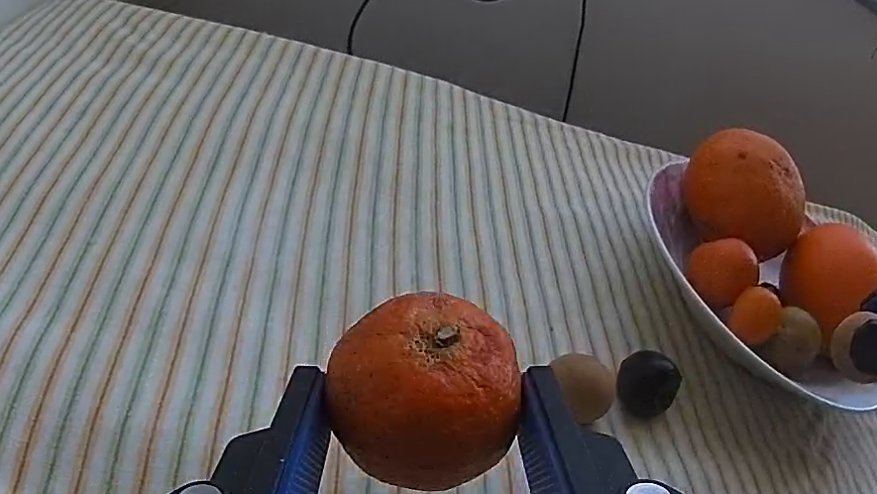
if the fingers only open to 2 centimeters, is the reddish mandarin narrow enough for them? (yes/no)
No
Okay, so there's the reddish mandarin. Is the striped cloth at [57, 223] farther from the camera than that, or closer?
farther
I'm trying to figure out the layout here. Is the striped cloth at [57, 223] on the left or the right of the reddish mandarin in the photo?
left
If the reddish mandarin were slid to the striped cloth at [57, 223], which way would it move in the image, down or up?
up
